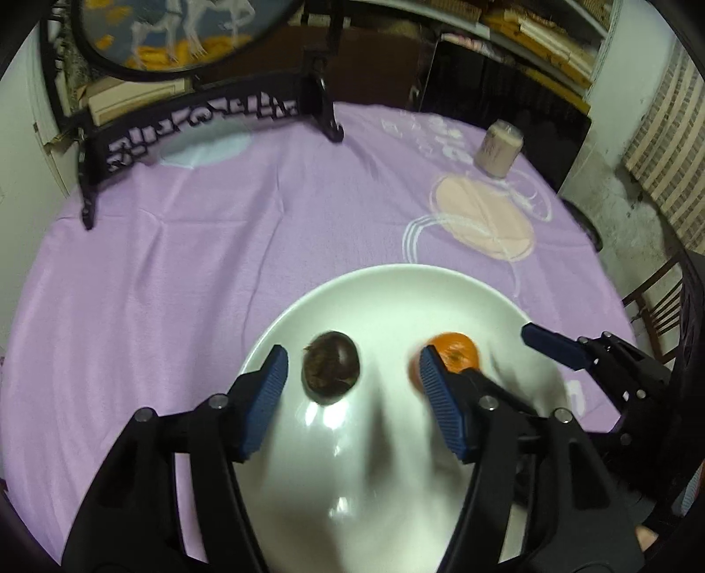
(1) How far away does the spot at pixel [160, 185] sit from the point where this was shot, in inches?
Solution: 10.4 inches.
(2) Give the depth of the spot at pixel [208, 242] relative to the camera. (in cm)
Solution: 22.7 centimetres.
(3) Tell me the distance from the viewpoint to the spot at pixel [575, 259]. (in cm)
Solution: 30.6 centimetres.
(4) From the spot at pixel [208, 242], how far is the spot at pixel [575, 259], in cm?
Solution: 47.8 centimetres.
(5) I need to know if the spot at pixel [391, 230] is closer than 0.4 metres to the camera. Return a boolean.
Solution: True
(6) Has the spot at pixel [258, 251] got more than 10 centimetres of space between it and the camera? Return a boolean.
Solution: True
